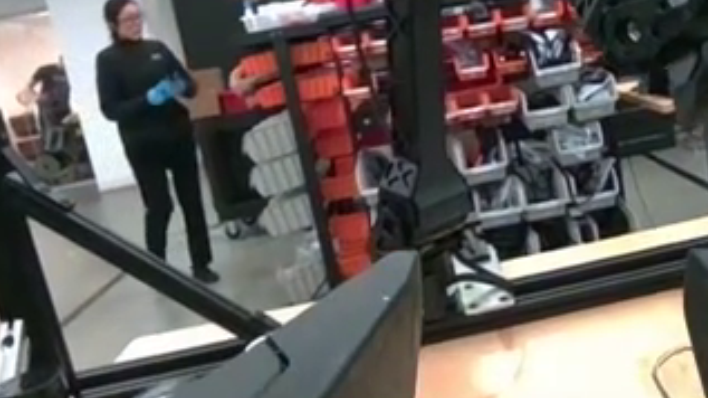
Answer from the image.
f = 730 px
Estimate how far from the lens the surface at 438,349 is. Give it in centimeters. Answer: About 70.4cm
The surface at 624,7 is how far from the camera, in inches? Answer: About 15.8in
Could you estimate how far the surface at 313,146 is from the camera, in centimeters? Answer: About 284.0cm
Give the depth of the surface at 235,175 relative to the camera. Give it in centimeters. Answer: About 400.9cm
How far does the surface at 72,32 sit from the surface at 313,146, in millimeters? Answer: About 3108mm
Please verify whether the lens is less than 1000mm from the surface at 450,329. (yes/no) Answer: Yes
